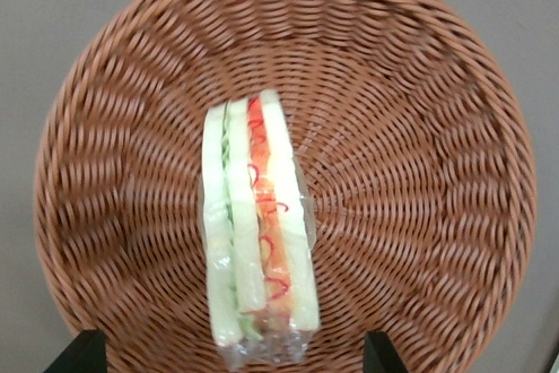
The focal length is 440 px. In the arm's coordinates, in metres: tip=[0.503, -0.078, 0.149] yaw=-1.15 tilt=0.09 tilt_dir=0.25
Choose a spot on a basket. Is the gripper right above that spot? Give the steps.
Basket: at (415, 148)
Where the gripper would land: (241, 318)
Gap right in the picture ≈ 0.112 m
Gap up in the picture ≈ 0.075 m
Picture right, in the arm's axes = (cos(yaw), sin(yaw)) = (cos(-1.15), sin(-1.15)) = (0.408, -0.913)
Picture up, in the arm's axes = (-sin(yaw), cos(yaw)) = (0.913, 0.408)
Move = gap right × picture right + gap up × picture up = 0.112 × (0.408, -0.913) + 0.075 × (0.913, 0.408) = (0.114, -0.072) m
New position = tip + move = (0.503, -0.078) + (0.114, -0.072) = (0.617, -0.150) m
Length of the move = √(0.114² + (-0.072)²) = 0.135 m
Lined up (within 0.02 m)? 0.135 ≥ 0.02, so no
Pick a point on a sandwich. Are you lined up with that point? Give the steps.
Sandwich: at (255, 222)
Where the gripper would land: (241, 318)
Gap right in the picture ≈ 0.007 m
Gap up in the picture ≈ 0.037 m
Picture right, in the arm's axes = (cos(yaw), sin(yaw)) = (cos(-1.15), sin(-1.15)) = (0.408, -0.913)
Picture up, in the arm's axes = (-sin(yaw), cos(yaw)) = (0.913, 0.408)
Move = gap right × picture right + gap up × picture up = 0.007 × (0.408, -0.913) + 0.037 × (0.913, 0.408) = (0.037, 0.009) m
New position = tip + move = (0.503, -0.078) + (0.037, 0.009) = (0.540, -0.069) m
Length of the move = √(0.037² + 0.009²) = 0.038 m
Lined up (within 0.02 m)? 0.038 ≥ 0.02, so no
